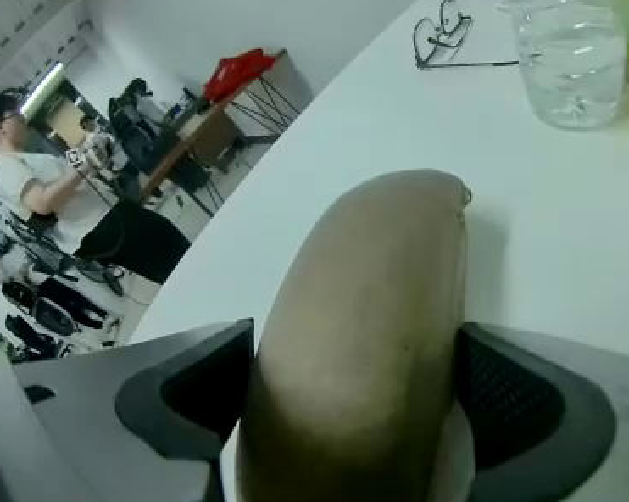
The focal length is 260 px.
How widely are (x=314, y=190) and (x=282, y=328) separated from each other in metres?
0.157

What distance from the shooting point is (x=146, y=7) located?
131.8cm

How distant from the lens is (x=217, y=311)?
21.5 centimetres

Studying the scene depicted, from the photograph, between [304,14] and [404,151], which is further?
[304,14]

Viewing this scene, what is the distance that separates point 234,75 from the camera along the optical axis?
1112 millimetres

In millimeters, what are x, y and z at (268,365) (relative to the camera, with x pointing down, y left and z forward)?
(38, 15, 83)

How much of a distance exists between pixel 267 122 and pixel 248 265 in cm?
204.8

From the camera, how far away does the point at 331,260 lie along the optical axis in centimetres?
8.5

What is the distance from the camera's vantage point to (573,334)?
76mm

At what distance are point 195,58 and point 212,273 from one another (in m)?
2.259

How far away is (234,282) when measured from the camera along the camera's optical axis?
222 millimetres

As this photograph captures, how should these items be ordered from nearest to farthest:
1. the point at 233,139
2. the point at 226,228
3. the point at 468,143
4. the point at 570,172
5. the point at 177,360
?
the point at 177,360 < the point at 570,172 < the point at 468,143 < the point at 226,228 < the point at 233,139

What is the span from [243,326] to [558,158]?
0.183 m

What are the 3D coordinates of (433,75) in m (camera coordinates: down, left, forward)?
(-0.178, -0.120, 0.205)

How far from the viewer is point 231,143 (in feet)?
8.642

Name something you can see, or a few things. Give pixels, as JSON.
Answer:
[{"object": "glasses case", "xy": [368, 356]}]

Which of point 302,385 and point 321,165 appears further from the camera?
point 321,165

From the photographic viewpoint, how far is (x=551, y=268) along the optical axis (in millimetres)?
91
